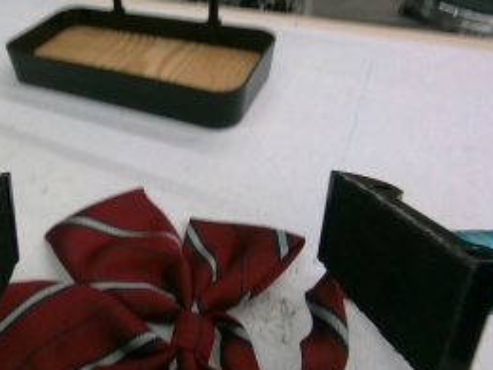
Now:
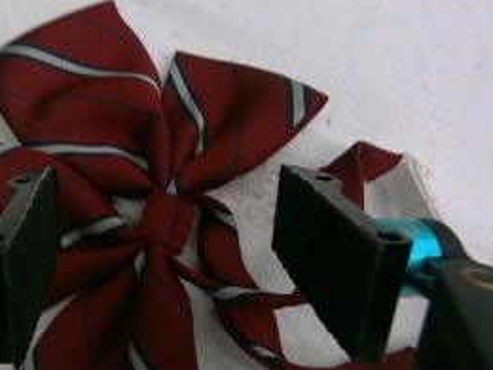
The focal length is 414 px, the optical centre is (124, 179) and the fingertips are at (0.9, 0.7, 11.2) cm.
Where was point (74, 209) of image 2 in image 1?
[117, 329]
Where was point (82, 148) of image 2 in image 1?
[123, 284]
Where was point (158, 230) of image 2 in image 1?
[186, 339]
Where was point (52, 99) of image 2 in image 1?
[100, 251]
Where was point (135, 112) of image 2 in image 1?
[162, 258]
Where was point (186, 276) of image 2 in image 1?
out of view
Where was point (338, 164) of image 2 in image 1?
[320, 285]
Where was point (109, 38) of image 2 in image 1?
[141, 211]
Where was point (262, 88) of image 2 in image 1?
[256, 237]
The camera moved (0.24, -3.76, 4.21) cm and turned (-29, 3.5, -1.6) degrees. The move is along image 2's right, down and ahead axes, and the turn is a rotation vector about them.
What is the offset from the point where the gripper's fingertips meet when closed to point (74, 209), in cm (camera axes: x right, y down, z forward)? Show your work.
Same point in image 1: (117, 329)
Lens distortion: small
Corrected for the turn = (117, 329) rotated by (29, -3.5, 1.6) degrees = (91, 112)
Parallax in y = 112 − 209 = -97 px
Pixels from centre = 112 − 179 = -67 px
Depth = (focal length × move down − pixels from centre × move ahead) ÷ parallax = (414 × (-3.76) − (-67) × 4.21) ÷ (-97) = (-1556.64 − (-282.07)) ÷ (-97) = -1274.57 ÷ (-97) = 13.1 cm
Right of the camera = (x − centre x) × depth ÷ focal length = (74 − 124) × 13.1 ÷ 414 = -1.6 cm
Down from the camera = (y − centre y) × depth ÷ focal length = (209 − 179) × 13.1 ÷ 414 = 0.9 cm
From the fingertips = (right, down, depth) − fingertips = (-1.6, 0.9, 13.1) − (0.9, 0.7, 11.2) = (-2.5, 0.2, 1.9) cm
Between the fingers? no
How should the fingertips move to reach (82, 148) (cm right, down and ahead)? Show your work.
Same point in image 1: (123, 284)
Lens distortion: small
Corrected for the turn = (123, 284) rotated by (29, -3.5, 1.6) degrees = (97, 69)
Parallax in y = 69 − 148 = -79 px
Pixels from centre = 69 − 179 = -110 px
Depth = (focal length × move down − pixels from centre × move ahead) ÷ parallax = (414 × (-3.76) − (-110) × 4.21) ÷ (-79) = (-1556.64 − (-463.1)) ÷ (-79) = -1093.54 ÷ (-79) = 13.8 cm
Right of the camera = (x − centre x) × depth ÷ focal length = (82 − 124) × 13.8 ÷ 414 = -1.4 cm
Down from the camera = (y − centre y) × depth ÷ focal length = (148 − 179) × 13.8 ÷ 414 = -1.0 cm
From the fingertips = (right, down, depth) − fingertips = (-1.4, -1.0, 13.8) − (0.9, 0.7, 11.2) = (-2.3, -1.7, 2.6) cm
Between the fingers? no
